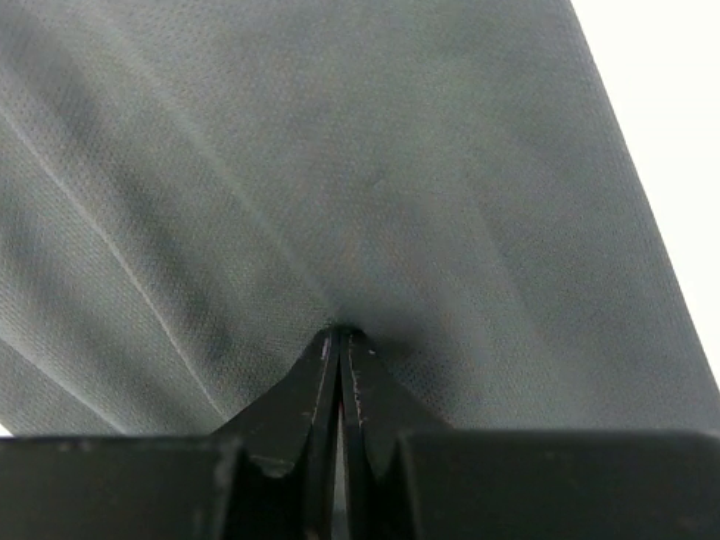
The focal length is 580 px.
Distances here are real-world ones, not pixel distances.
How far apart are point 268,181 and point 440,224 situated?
41mm

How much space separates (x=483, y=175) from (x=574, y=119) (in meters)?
0.023

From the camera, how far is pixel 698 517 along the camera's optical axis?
0.032 meters

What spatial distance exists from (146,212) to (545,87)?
0.316ft

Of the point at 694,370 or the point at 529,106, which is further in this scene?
the point at 694,370

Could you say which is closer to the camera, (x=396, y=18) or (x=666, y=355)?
(x=396, y=18)

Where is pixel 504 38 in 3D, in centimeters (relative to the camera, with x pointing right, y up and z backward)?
(3.1, 4.9, -12.3)

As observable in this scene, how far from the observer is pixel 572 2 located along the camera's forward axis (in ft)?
0.406

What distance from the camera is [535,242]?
0.140 metres

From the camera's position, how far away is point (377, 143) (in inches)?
5.10

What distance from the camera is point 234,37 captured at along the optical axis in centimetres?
11.9

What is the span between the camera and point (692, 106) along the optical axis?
130 mm

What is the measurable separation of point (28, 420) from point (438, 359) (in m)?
0.118

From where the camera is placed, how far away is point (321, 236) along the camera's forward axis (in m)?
0.138

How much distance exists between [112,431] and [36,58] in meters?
0.101

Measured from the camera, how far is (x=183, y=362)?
6.12 inches

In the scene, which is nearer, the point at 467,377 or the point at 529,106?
the point at 529,106

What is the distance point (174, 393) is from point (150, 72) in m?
0.086

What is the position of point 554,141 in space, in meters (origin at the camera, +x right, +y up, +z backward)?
(0.044, 0.029, -0.131)

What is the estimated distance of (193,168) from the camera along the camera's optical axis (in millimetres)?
133

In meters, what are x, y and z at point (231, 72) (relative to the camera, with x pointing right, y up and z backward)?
(-0.028, 0.042, -0.123)
